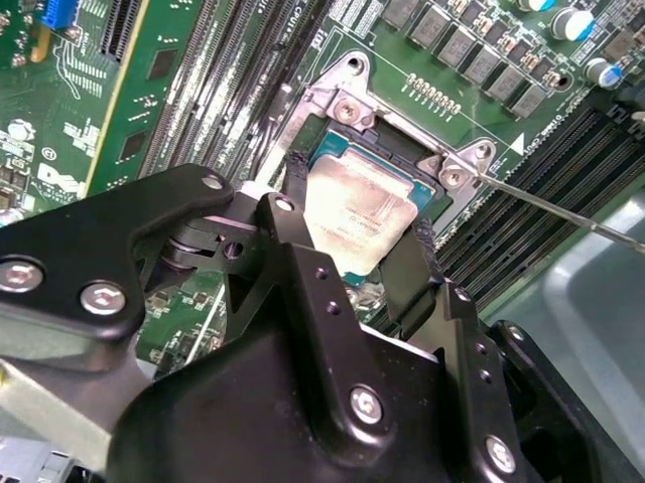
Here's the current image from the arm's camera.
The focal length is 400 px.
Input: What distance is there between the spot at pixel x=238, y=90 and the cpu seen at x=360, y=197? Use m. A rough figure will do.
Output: about 0.06 m
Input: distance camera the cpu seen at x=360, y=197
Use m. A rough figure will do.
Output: about 0.14 m
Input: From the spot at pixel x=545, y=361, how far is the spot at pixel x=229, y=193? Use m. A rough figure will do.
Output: about 0.10 m
